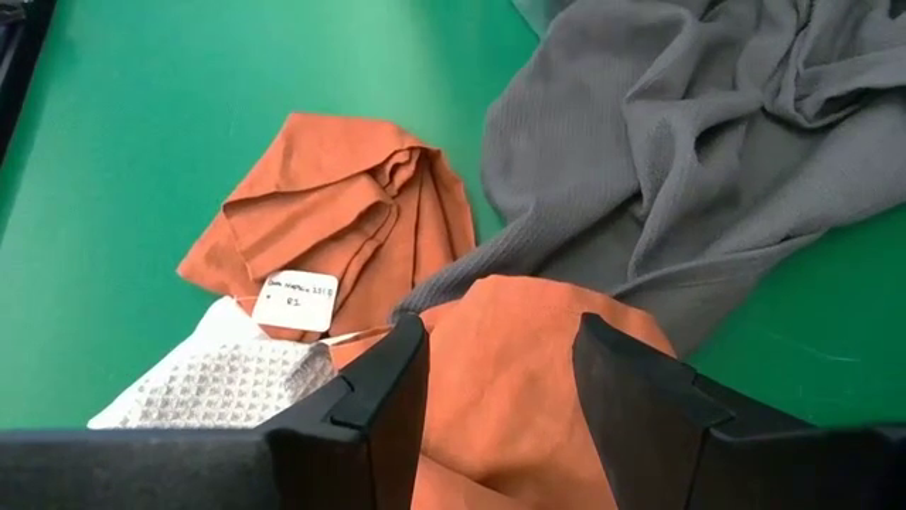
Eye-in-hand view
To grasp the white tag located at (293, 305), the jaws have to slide left.
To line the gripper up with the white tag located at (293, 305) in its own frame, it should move 112 millimeters left and 68 millimeters down.
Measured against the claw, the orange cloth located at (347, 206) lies left.
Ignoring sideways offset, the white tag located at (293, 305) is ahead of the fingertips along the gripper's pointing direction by 160 millimeters.
